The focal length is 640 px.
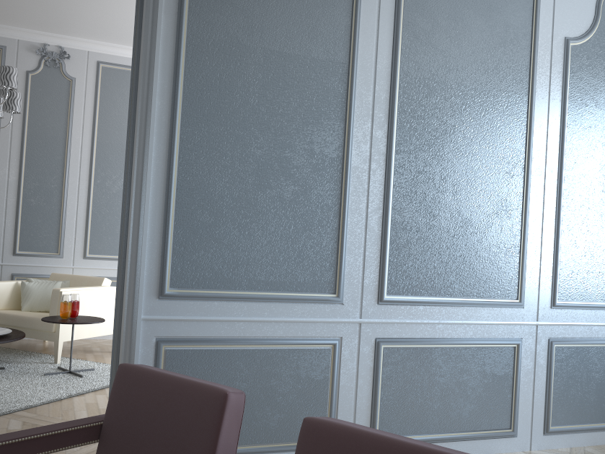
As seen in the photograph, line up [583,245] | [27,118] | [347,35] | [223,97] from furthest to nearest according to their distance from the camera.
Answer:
1. [27,118]
2. [583,245]
3. [347,35]
4. [223,97]

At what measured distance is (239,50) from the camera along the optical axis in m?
2.73

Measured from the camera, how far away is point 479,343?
315 cm

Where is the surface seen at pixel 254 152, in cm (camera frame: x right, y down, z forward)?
(-20, -32, 276)

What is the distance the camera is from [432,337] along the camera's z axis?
3.07 meters

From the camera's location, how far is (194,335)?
266cm

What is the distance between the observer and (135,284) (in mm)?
2588

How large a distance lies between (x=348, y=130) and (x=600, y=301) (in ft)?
5.72

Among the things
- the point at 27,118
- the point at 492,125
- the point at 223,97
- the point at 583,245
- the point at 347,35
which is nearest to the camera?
the point at 223,97

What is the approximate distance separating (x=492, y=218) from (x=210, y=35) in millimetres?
1621

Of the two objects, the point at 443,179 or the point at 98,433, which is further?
the point at 443,179

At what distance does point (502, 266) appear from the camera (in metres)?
3.22

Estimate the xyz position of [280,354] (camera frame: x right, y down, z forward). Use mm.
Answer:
(-94, 555, 2794)

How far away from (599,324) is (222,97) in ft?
7.72

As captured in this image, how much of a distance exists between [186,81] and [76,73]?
3745mm

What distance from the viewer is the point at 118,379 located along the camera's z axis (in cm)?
181

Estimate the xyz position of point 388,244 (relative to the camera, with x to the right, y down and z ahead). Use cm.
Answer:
(40, 8, 298)

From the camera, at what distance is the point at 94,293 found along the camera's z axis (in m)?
5.11

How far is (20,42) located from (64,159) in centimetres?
108

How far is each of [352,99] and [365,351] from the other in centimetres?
115

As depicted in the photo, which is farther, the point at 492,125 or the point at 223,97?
the point at 492,125

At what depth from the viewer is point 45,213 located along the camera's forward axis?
5842 millimetres

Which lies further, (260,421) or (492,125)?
(492,125)
